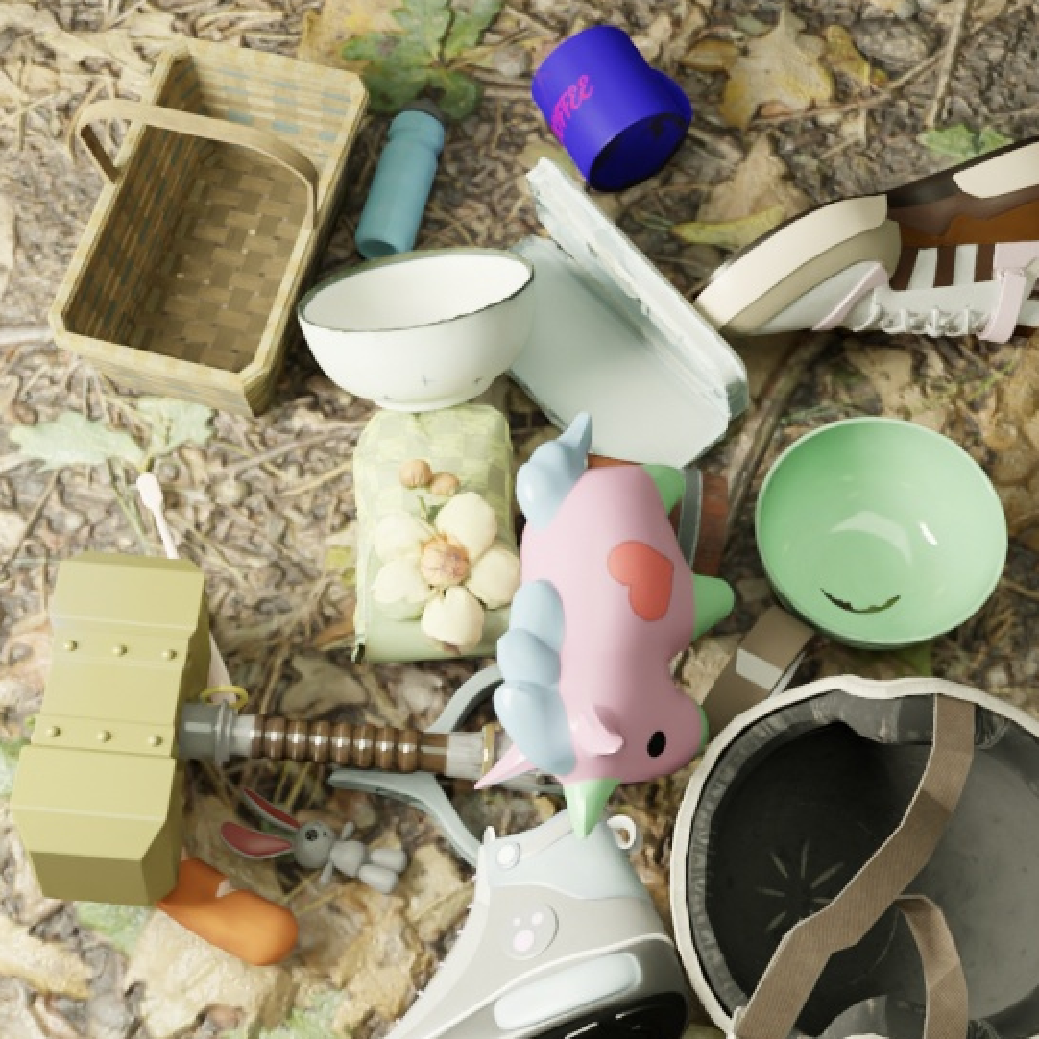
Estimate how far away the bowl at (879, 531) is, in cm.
109.7
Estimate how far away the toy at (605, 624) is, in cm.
99.4
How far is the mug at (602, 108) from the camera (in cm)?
124.3
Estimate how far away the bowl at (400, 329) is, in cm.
113.5
